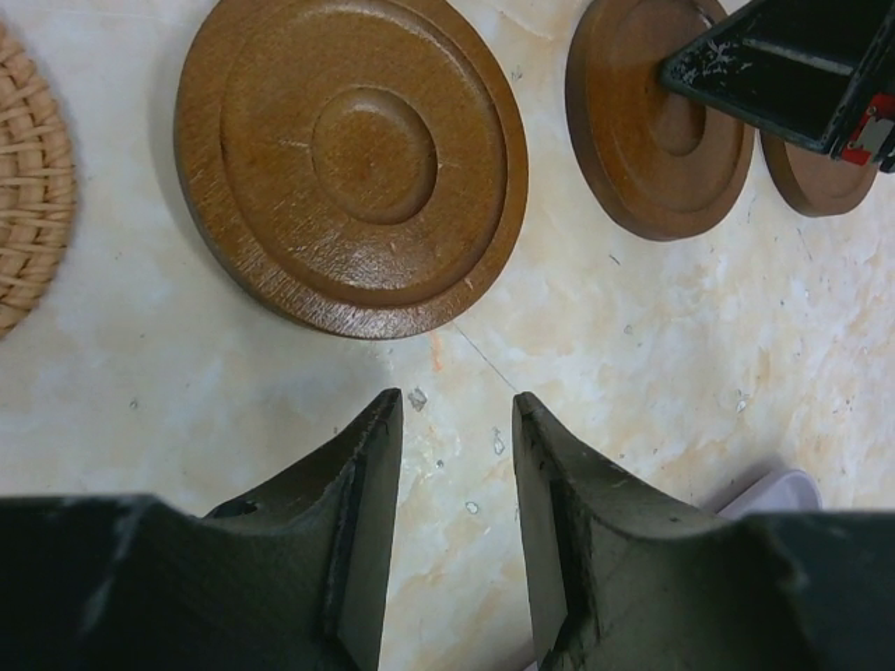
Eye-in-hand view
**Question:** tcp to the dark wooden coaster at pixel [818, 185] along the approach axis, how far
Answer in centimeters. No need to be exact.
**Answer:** About 17 centimeters, forward only.

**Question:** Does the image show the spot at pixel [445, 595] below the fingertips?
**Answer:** Yes.

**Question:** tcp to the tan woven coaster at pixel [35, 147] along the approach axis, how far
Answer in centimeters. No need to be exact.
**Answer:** About 3 centimeters, forward only.

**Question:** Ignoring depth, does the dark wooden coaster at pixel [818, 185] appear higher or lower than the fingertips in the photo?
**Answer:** The dark wooden coaster at pixel [818, 185] is higher in the photo.

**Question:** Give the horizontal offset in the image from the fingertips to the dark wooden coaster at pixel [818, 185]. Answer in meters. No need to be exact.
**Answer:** It's 0.19 meters right.

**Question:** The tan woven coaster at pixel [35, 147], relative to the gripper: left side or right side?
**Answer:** The answer is left.

